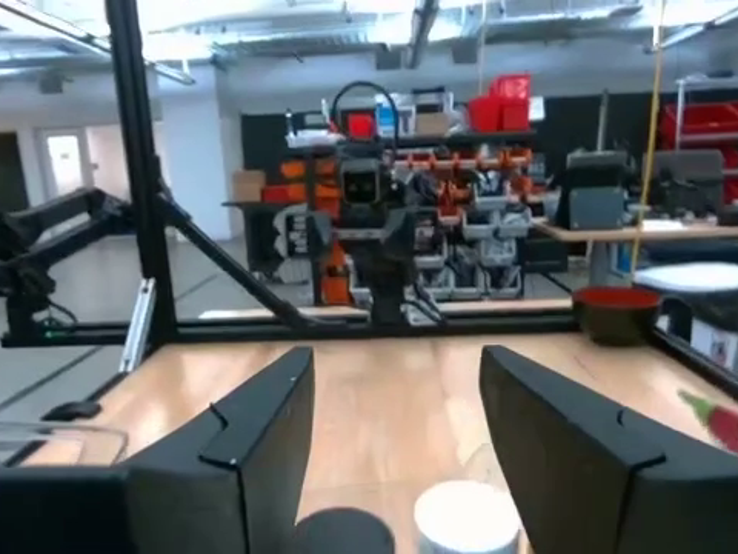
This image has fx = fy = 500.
(1) distance from camera to point <735, 153>?
Solution: 13.1 ft.
(2) Say the depth of point <174, 142>.
Solution: 16.7 ft.
(3) Let me know the depth of point <672, 28>.
Solution: 15.3 ft.
(4) From where this photo was taken, how far away is point <515, 376>?
Solution: 0.3 ft.
(5) Distance of point <442, 160> from the lens?
Solution: 7.5 ft.
